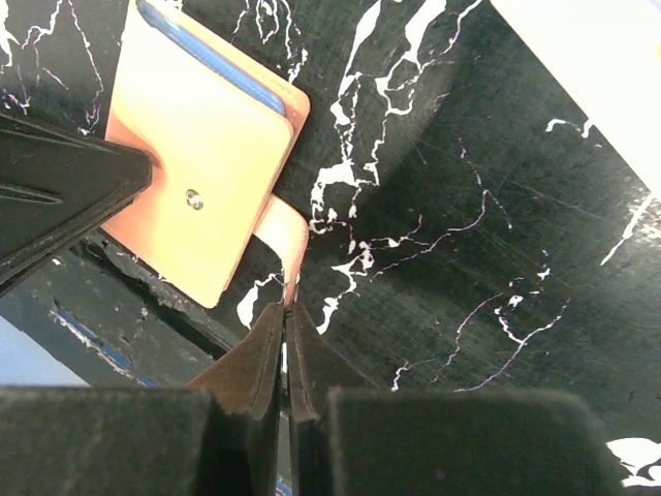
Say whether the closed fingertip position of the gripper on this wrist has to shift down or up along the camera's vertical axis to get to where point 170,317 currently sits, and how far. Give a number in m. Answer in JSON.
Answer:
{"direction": "down", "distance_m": 0.020}

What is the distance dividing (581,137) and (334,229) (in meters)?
0.083

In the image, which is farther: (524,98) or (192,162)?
(192,162)

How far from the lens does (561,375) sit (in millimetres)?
161

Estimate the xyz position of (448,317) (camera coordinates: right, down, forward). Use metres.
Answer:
(0.043, 0.026, 0.169)

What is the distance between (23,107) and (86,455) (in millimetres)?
243

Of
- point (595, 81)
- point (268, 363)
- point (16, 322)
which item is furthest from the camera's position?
point (16, 322)

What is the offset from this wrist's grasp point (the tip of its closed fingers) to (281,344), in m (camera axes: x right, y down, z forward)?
(0.004, 0.003, -0.042)

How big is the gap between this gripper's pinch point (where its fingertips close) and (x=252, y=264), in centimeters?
5.3

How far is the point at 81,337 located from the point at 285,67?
0.803ft

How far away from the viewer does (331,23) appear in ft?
0.448

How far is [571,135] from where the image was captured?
12.6cm

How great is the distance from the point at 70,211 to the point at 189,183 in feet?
0.141

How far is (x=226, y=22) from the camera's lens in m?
0.149

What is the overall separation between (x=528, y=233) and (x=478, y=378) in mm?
64

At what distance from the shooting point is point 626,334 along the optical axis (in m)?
0.146

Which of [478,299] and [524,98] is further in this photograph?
[478,299]

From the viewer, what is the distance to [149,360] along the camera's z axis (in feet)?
0.902

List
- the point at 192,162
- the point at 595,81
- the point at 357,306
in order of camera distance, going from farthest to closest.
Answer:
the point at 357,306 > the point at 192,162 > the point at 595,81

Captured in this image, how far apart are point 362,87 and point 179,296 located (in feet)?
0.529

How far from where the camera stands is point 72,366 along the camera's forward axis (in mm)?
319

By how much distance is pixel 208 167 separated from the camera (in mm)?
158

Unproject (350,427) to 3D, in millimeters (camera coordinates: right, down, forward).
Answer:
(1, 13, 32)

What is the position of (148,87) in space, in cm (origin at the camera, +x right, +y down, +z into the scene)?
(-6.5, -5.7, 15.4)

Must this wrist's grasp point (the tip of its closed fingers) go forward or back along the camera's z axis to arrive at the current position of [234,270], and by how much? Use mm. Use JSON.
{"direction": "forward", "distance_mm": 40}

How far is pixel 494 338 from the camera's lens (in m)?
0.165

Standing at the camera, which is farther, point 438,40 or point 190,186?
point 190,186
